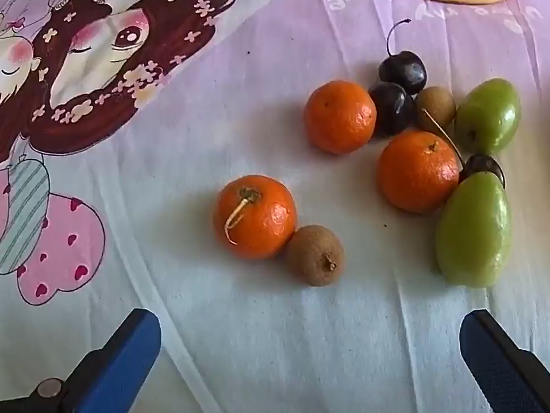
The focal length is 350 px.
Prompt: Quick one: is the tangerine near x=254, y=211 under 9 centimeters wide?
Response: yes

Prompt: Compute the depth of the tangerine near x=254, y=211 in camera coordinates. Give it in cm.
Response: 14.4

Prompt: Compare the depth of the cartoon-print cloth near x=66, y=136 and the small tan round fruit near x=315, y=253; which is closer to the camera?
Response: small tan round fruit

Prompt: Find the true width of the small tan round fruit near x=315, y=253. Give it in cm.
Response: 2.7

